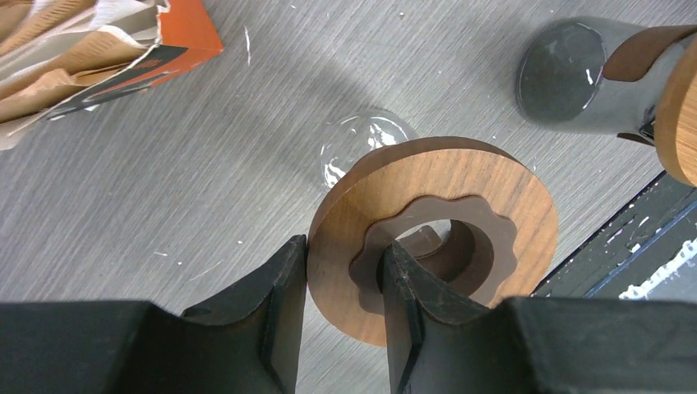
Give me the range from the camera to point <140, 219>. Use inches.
11.4 inches

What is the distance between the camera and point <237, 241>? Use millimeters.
311 millimeters

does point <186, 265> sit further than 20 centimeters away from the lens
Yes

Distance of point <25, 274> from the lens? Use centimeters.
29.1 centimeters

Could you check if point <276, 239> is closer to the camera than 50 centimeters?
Yes

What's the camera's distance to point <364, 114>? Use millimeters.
284 millimeters

